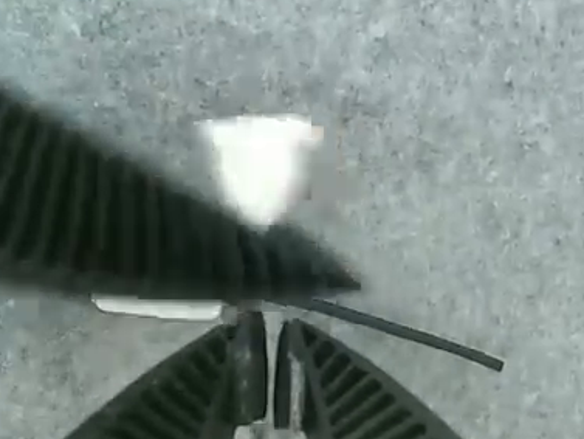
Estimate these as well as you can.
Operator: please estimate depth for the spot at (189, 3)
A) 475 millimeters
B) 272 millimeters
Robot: B
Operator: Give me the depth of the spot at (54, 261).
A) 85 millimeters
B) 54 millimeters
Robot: A
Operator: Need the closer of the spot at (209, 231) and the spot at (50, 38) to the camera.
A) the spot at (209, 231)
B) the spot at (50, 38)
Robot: A
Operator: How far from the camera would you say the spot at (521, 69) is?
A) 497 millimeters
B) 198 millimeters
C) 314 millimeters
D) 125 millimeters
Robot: C
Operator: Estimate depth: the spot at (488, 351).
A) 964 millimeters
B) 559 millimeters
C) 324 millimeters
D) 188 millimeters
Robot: C
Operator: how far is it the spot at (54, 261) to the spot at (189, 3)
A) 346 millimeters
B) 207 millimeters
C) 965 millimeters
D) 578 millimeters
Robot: B
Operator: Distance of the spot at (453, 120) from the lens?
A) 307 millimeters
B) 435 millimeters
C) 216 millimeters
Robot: A
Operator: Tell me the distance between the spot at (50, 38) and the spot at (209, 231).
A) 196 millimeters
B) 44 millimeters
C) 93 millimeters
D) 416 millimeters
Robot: A
